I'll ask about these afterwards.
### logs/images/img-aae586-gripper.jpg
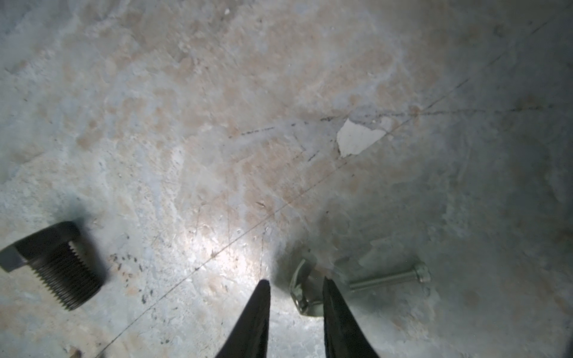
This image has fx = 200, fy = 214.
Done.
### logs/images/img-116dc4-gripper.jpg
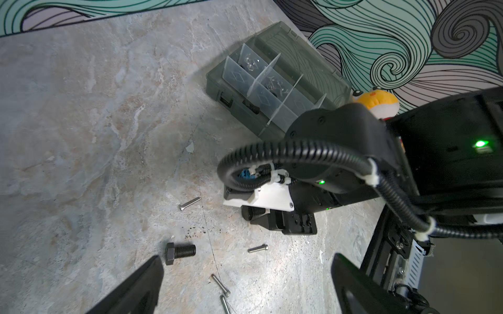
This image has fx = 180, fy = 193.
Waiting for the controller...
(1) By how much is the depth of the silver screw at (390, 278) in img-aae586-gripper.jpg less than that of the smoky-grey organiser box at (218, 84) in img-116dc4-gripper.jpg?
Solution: 0.25 m
